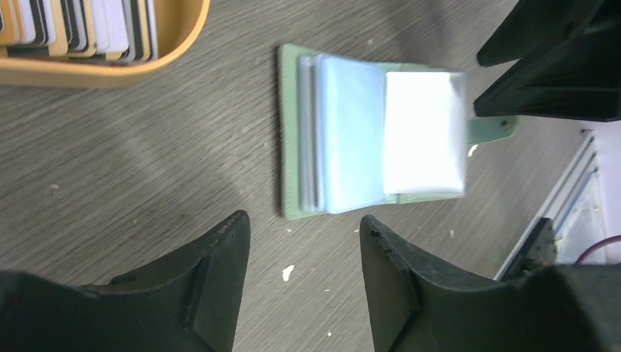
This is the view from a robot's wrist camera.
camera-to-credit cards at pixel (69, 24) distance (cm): 11.6
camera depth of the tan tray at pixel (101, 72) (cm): 11.1
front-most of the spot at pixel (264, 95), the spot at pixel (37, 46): spot at pixel (37, 46)
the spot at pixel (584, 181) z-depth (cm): 52.6
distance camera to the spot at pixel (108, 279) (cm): 15.1
